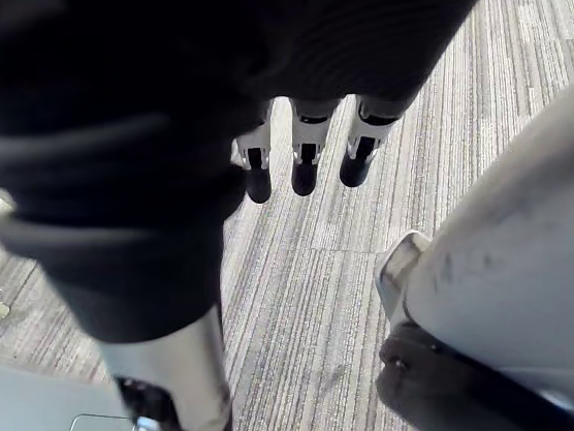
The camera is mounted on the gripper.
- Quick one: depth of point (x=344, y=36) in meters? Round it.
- approx. 0.05 m
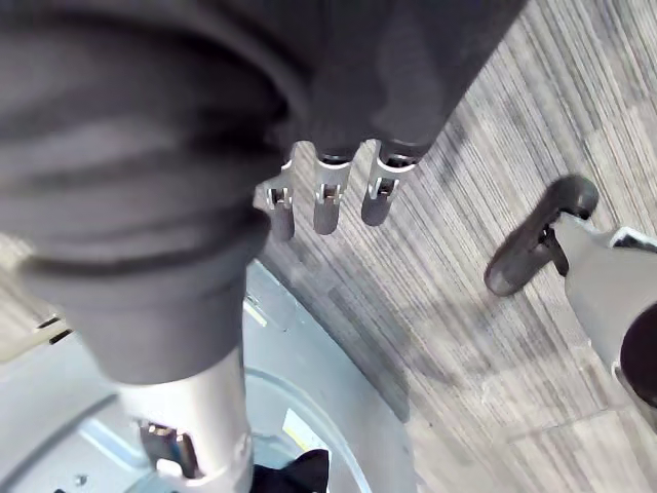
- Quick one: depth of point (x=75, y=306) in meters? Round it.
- approx. 0.05 m
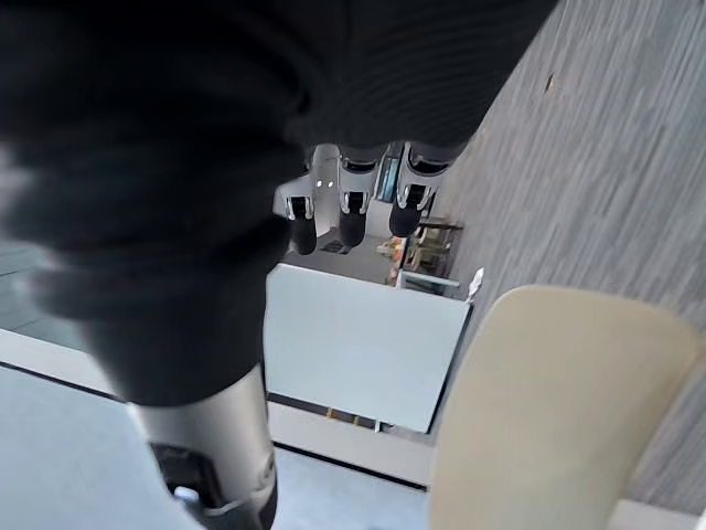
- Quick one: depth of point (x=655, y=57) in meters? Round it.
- approx. 1.21 m
